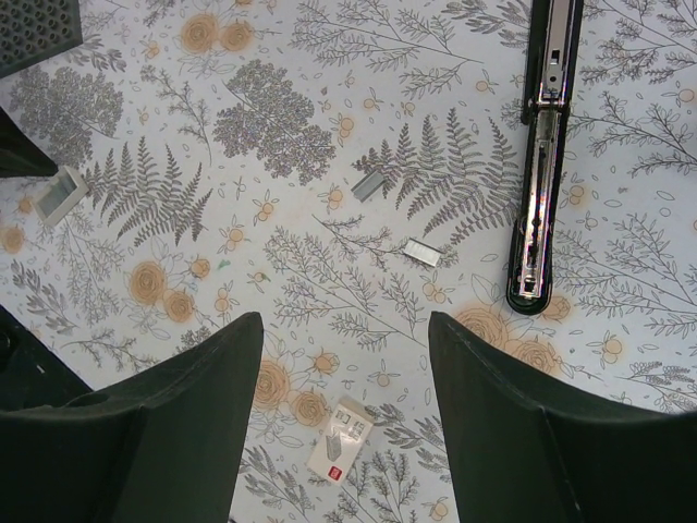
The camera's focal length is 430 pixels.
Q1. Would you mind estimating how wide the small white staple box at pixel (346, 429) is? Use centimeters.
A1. 3.0 centimeters.

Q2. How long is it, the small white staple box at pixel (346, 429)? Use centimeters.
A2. 5.8 centimeters.

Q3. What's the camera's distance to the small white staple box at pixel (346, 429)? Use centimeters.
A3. 31.4 centimeters.

